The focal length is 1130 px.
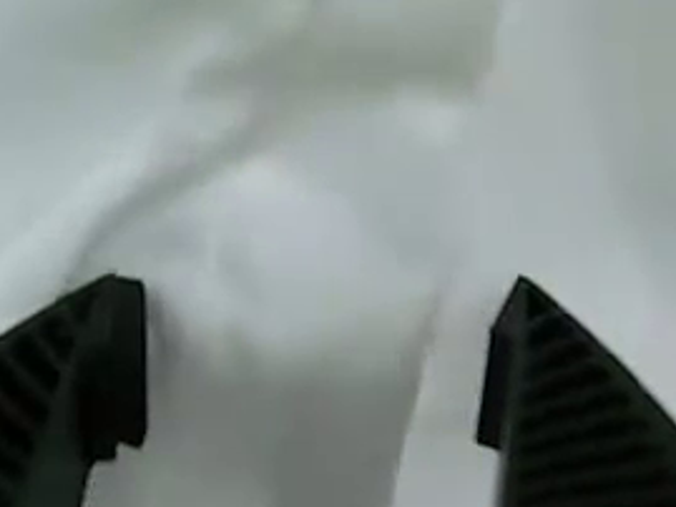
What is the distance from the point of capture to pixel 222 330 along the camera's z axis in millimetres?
170

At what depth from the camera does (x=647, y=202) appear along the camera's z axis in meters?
0.167

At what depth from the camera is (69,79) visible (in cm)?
14.9

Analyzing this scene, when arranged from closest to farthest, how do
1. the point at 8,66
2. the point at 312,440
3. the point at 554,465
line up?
the point at 554,465 < the point at 8,66 < the point at 312,440

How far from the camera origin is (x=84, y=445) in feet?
0.400

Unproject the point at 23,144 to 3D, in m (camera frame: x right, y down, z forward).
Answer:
(-0.043, -0.015, 0.153)

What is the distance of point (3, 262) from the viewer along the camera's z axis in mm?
161

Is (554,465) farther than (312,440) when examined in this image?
No

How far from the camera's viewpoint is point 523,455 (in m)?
0.105

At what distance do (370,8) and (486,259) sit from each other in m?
0.042

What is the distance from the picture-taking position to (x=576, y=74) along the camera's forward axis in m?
0.157

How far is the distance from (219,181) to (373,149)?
0.022 m

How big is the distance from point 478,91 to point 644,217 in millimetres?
31

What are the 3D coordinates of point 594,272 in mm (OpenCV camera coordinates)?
(37, 2, 171)

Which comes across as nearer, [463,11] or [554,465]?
[554,465]

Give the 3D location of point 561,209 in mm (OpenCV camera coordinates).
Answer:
(31, -6, 166)

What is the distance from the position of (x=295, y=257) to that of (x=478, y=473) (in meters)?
0.048

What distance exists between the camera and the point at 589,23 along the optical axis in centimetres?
15.4

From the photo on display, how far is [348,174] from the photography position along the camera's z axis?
161 millimetres

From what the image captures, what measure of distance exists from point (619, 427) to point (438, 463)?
0.079 meters

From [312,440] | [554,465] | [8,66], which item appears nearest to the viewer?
[554,465]

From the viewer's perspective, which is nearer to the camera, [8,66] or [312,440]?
[8,66]

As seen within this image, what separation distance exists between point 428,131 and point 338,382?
0.042 m
